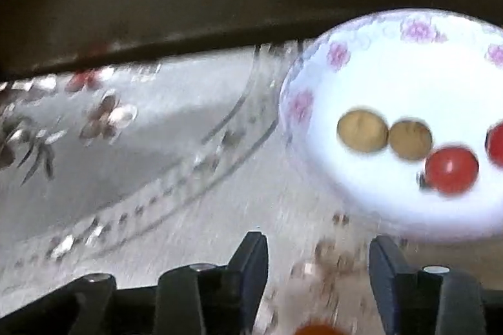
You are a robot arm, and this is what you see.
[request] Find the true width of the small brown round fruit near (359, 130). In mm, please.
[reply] 28 millimetres
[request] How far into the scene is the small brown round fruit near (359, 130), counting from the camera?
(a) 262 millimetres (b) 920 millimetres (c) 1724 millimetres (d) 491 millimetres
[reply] a
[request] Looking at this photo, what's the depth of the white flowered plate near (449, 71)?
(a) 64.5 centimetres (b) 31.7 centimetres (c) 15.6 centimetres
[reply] b
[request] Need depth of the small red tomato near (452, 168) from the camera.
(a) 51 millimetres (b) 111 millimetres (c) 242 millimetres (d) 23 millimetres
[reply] c
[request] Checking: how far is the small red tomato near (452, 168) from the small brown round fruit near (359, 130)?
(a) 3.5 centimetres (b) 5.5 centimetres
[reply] b
